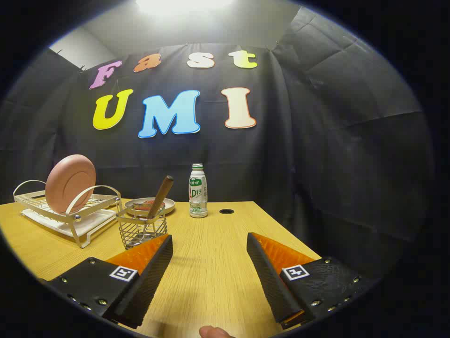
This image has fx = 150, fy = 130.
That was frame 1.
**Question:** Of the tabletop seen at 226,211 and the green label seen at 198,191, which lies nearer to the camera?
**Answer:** green label

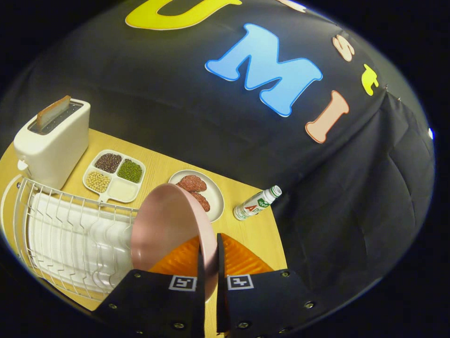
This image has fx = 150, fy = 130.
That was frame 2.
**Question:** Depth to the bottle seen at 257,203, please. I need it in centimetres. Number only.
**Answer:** 46.3

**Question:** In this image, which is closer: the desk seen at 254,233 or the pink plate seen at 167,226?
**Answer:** pink plate

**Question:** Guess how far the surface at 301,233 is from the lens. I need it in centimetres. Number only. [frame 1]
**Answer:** 64.1

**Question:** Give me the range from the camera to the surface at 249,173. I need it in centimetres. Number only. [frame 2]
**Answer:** 72.5

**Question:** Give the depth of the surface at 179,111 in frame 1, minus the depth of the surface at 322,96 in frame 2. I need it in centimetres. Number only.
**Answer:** 27.9

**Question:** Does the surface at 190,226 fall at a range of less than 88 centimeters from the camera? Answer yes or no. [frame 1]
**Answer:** Yes.

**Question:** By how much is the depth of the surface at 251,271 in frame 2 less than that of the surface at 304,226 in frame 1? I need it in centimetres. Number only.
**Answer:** 56.2

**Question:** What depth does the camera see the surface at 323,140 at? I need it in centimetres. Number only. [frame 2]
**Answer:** 64.0

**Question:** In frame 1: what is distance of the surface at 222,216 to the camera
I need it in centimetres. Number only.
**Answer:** 48.1

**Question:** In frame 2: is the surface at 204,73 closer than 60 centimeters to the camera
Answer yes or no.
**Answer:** Yes.

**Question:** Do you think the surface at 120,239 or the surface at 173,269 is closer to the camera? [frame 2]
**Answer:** surface at 173,269

